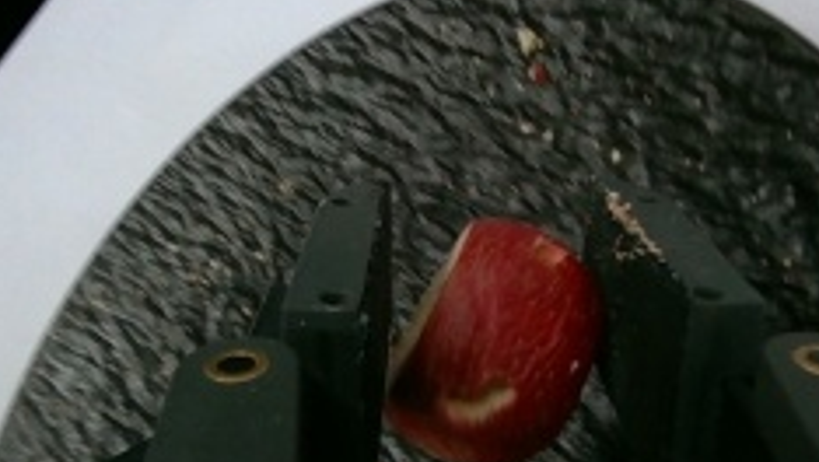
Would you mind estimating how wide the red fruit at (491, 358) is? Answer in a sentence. I'd estimate 0.021 meters.
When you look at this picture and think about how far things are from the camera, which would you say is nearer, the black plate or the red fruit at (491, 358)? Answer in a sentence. The red fruit is closer to the camera.
